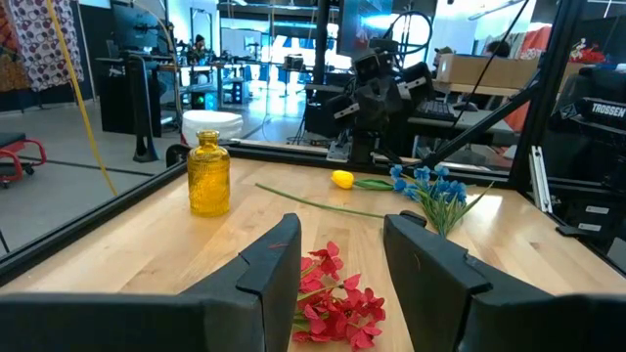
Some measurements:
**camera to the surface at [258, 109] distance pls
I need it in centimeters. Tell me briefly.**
The surface at [258, 109] sits about 505.2 cm away.

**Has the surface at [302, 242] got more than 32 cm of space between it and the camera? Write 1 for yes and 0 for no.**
1

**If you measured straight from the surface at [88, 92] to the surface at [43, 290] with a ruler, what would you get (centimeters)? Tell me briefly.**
Around 693.6 cm.

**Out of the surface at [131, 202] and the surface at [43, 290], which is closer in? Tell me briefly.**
The surface at [43, 290] is the nearer one.

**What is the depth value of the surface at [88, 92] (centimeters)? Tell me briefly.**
Close to 578.4 cm.

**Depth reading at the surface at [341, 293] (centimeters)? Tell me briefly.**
About 31.2 cm from the camera.

